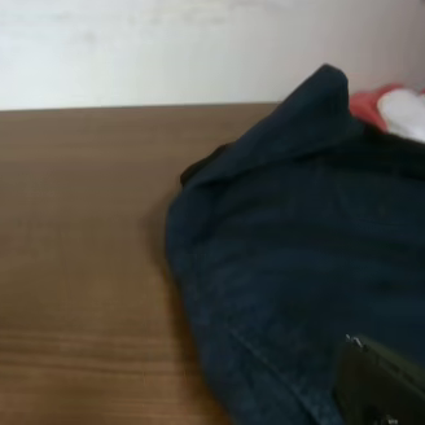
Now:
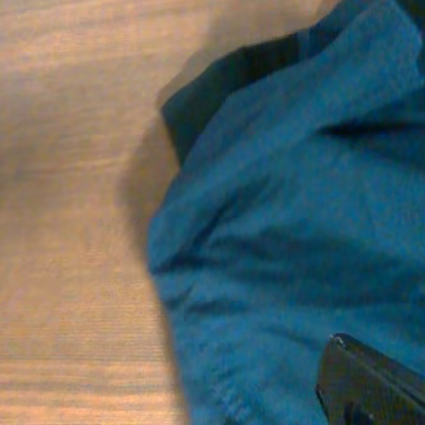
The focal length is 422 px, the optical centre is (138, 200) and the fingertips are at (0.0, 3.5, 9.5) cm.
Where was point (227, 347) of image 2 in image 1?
[233, 292]
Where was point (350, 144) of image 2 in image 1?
[320, 162]
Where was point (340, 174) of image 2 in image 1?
[316, 180]
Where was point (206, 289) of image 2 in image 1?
[215, 252]
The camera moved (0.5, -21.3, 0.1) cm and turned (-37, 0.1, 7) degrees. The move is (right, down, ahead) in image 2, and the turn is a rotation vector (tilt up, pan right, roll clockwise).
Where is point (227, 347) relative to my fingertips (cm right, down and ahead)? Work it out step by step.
Match in image 1: (233, 292)
Lens distortion: small
Corrected for the turn = (233, 292) rotated by (37, -0.1, -7) degrees = (233, -8)
Disparity in y = -8 - 347 = -355 px
Pixels from centre = -8 - 200 = -208 px
Depth = (focal length · move down - pixels from centre · move ahead) / disparity = (422 · (-21.3) - (-208) · 0.1) / (-355) = (-8988.6 - (-20.8)) / (-355) = -8967.8 / (-355) = 25.3 cm
Right of the camera = (x - centre x) · depth / focal length = (227 - 138) · 25.3 / 422 = 5.3 cm
Down from the camera = (y - centre y) · depth / focal length = (347 - 200) · 25.3 / 422 = 8.8 cm
From the fingertips = (right, down, depth) - fingertips = (5.3, 8.8, 25.3) - (0.0, 3.5, 9.5) = (5.3, 5.3, 15.8) cm
If I closed now, would that point be between the fingertips? no
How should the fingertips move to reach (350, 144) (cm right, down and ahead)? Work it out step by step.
Match in image 1: (320, 162)
Lens distortion: small
Corrected for the turn = (320, 162) rotated by (37, -0.1, -7) degrees = (357, -217)
Disparity in y = -217 - 144 = -361 px
Pixels from centre = -217 - 200 = -417 px
Depth = (focal length · move down - pixels from centre · move ahead) / disparity = (422 · (-21.3) - (-417) · 0.1) / (-361) = (-8988.6 - (-41.7)) / (-361) = -8946.9 / (-361) = 24.8 cm
Right of the camera = (x - centre x) · depth / focal length = (350 - 138) · 24.8 / 422 = 12.5 cm
Down from the camera = (y - centre y) · depth / focal length = (144 - 200) · 24.8 / 422 = -3.3 cm
From the fingertips = (right, down, depth) - fingertips = (12.5, -3.3, 24.8) - (0.0, 3.5, 9.5) = (12.5, -6.8, 15.3) cm
If I closed now, would that point be between the fingertips? no
